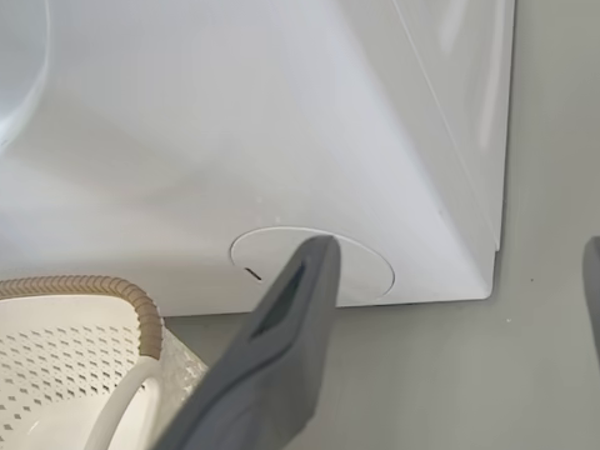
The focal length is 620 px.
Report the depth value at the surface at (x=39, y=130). Around 33.3 cm.
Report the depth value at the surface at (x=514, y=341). Around 39.1 cm.
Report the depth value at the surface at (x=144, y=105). Around 29.8 cm.
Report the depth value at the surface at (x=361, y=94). Around 25.4 cm.
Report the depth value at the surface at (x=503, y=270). Around 42.0 cm.
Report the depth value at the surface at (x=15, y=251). Around 47.6 cm.
